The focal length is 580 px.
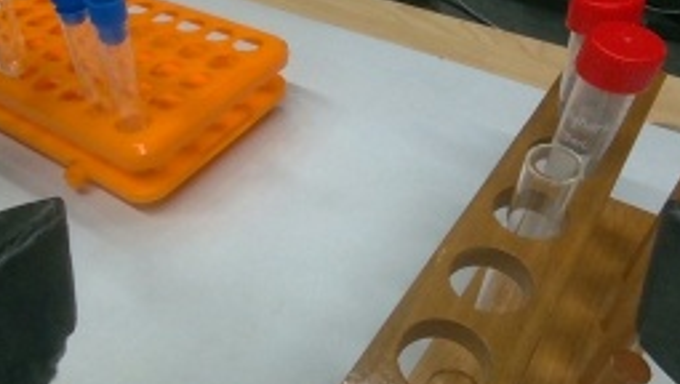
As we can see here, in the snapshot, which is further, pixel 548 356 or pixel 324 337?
pixel 324 337

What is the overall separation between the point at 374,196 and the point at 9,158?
215mm

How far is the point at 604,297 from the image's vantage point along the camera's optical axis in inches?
9.63

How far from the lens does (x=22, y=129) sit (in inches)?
12.37

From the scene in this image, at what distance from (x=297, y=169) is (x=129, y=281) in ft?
0.358

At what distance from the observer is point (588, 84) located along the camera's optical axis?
16.9 cm

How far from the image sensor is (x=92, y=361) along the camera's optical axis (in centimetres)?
23.4

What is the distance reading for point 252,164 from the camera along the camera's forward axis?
1.071ft

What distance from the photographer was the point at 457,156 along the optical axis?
1.088ft

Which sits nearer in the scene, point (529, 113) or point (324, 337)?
point (324, 337)

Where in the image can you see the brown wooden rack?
(478,377)

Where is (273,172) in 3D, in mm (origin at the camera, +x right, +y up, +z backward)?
(-38, 11, -322)

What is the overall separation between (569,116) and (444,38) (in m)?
0.303

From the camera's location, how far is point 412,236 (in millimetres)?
288

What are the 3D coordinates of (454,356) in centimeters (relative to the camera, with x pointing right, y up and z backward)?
(4.3, -6.2, -22.4)

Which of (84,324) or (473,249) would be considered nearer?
(473,249)

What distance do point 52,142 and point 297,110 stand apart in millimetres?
145

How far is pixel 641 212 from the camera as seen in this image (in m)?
0.279
